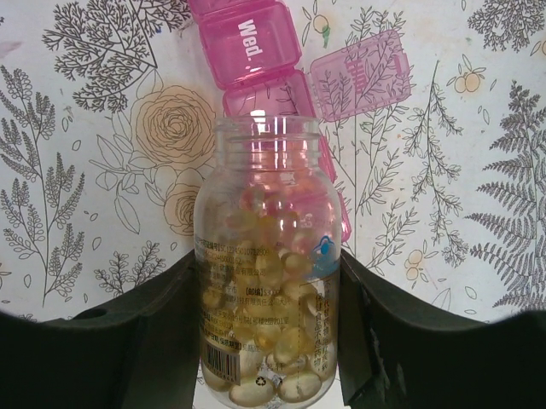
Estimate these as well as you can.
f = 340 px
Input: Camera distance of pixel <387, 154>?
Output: ~0.185 meters.
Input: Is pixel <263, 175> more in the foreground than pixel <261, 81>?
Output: Yes.
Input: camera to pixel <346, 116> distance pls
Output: ~0.147 meters.
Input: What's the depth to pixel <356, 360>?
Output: ~0.097 meters.
